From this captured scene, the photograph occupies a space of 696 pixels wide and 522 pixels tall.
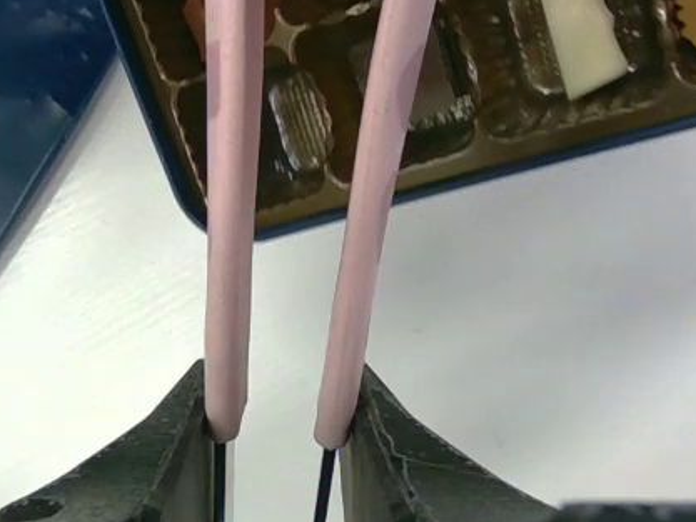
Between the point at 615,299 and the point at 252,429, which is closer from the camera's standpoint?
the point at 252,429

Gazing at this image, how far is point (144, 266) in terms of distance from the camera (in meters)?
0.328

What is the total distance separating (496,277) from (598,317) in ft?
0.169

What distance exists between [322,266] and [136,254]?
0.285 feet

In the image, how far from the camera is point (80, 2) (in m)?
0.333

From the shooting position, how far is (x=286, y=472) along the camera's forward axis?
0.327 metres

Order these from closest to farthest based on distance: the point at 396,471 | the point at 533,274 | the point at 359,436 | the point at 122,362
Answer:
1. the point at 396,471
2. the point at 359,436
3. the point at 122,362
4. the point at 533,274

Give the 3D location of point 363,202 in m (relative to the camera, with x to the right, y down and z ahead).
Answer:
(0.002, -0.008, 0.103)

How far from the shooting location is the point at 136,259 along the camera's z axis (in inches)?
12.91

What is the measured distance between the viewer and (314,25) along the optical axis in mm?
187

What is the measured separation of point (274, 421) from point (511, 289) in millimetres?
126

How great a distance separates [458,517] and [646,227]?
1.024ft

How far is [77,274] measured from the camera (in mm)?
325

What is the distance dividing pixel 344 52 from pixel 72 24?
0.200m

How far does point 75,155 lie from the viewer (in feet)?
1.079

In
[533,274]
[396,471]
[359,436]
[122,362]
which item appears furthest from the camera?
[533,274]

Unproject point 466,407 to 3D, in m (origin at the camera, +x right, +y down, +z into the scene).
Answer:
(0.054, 0.068, 0.337)

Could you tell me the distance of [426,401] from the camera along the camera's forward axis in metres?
0.335

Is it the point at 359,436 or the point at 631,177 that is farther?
the point at 631,177

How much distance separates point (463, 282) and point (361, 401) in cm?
22.9

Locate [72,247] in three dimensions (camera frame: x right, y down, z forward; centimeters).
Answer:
(-12.8, -0.6, 32.6)

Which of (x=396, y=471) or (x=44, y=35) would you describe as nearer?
(x=396, y=471)

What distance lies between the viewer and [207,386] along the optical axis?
11.3cm
